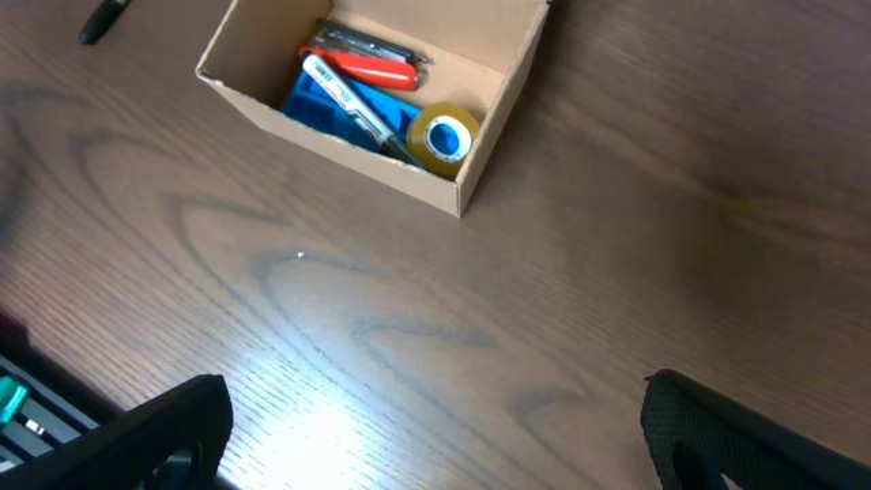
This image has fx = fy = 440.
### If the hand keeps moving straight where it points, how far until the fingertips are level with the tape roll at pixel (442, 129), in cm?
Around 27.1 centimetres

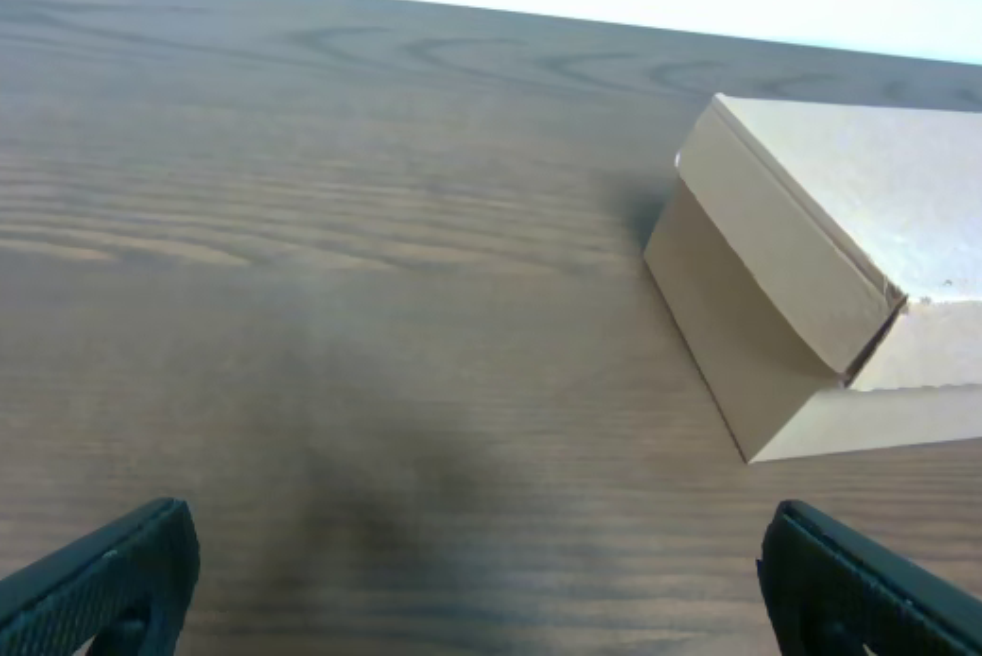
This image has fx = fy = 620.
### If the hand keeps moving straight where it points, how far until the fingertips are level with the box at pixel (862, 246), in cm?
Around 12.2 centimetres

